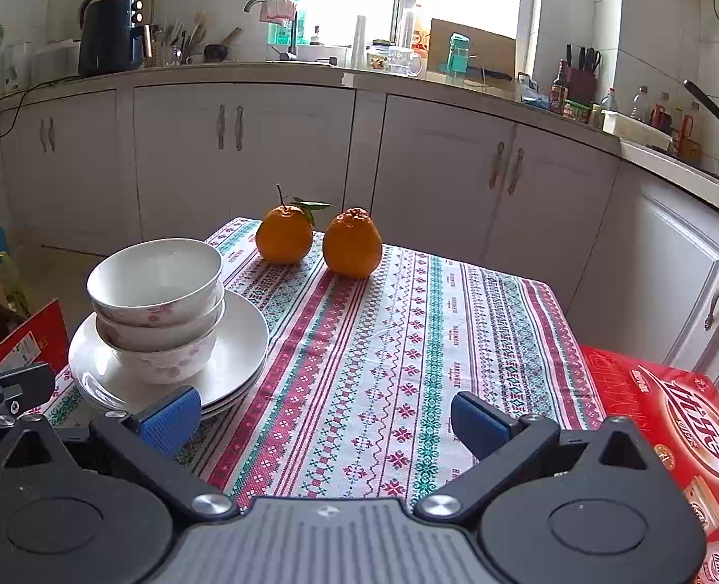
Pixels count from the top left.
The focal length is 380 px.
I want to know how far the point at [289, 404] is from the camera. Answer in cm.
The point at [289, 404] is at a depth of 32.5 cm.
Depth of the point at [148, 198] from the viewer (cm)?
The z-distance from the camera to the point at [148, 198] is 120.4 cm.
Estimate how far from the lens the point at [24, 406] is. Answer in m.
The range from the camera to the point at [24, 406] is 0.109 m.
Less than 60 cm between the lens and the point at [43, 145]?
no
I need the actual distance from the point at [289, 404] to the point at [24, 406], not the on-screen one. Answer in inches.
The distance separating the point at [289, 404] and the point at [24, 406] is roughly 9.2 in.
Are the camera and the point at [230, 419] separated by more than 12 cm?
yes
